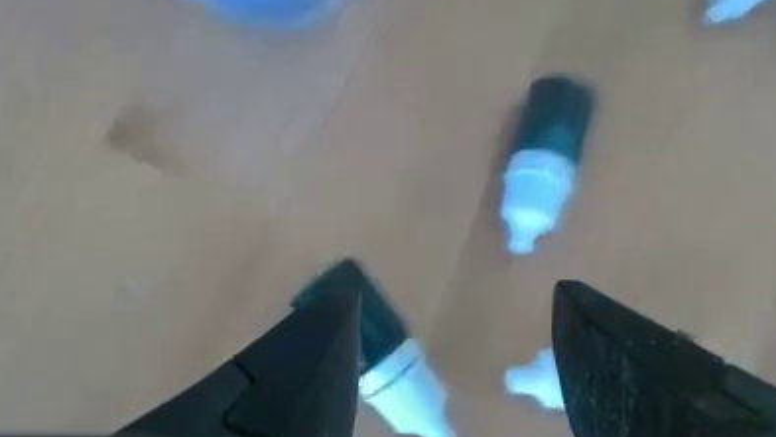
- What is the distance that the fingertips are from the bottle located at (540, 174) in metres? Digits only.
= 0.068
